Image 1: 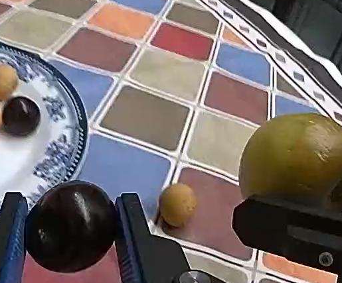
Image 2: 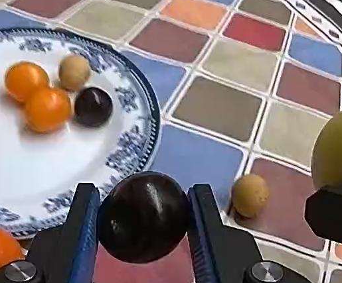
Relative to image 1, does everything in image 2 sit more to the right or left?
Right.
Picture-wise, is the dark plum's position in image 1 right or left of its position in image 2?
Left.
